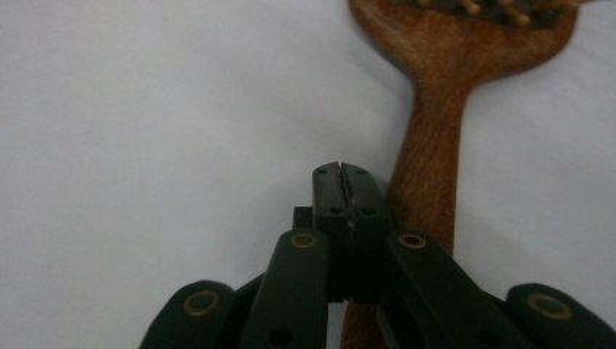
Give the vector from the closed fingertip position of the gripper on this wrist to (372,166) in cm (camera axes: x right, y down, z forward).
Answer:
(1.5, -0.9, 0.3)

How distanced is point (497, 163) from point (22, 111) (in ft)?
0.60

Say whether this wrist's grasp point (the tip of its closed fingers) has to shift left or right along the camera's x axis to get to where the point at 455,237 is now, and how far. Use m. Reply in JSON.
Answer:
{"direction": "right", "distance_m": 0.043}

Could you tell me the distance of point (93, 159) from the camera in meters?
0.12

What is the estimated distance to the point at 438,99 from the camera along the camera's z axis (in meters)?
0.09

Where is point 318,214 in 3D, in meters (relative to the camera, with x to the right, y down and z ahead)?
(0.003, 0.010, 0.076)

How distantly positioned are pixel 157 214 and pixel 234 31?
0.08 m

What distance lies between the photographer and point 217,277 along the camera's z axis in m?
0.11

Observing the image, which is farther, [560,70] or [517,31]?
[560,70]

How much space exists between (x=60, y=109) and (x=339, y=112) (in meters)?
0.11

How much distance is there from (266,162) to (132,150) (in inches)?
2.02

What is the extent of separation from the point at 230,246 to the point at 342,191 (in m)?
0.05

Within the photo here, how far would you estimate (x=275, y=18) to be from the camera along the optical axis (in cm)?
12.8

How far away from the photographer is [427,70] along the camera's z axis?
96 millimetres

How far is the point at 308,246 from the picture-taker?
0.07 m

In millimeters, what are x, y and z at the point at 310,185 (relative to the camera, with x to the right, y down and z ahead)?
(1, 4, 115)

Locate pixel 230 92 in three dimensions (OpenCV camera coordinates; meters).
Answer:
(-0.030, -0.032, 0.123)

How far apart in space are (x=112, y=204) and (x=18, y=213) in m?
0.04

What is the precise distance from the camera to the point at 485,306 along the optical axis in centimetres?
5.3

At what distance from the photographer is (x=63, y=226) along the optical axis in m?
0.11

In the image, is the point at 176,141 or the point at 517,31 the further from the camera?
the point at 176,141

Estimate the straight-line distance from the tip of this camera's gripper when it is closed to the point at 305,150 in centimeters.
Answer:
1.9

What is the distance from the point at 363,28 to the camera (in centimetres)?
12.0

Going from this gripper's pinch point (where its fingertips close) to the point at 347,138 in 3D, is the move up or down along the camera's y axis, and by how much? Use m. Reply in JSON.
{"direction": "up", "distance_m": 0.020}
